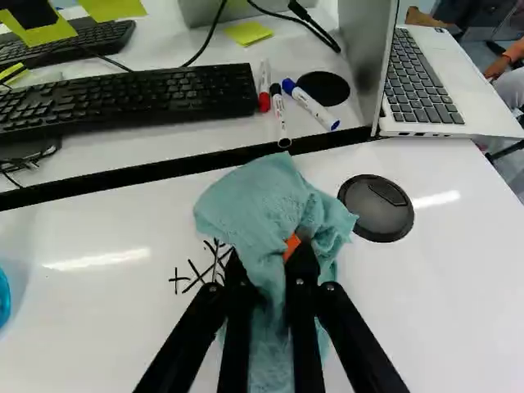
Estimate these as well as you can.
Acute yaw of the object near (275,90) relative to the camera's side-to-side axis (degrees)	85 degrees
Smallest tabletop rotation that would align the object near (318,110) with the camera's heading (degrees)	31 degrees
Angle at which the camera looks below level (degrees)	63 degrees
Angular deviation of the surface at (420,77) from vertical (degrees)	89 degrees
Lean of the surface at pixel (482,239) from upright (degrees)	90 degrees
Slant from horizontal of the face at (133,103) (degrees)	4 degrees
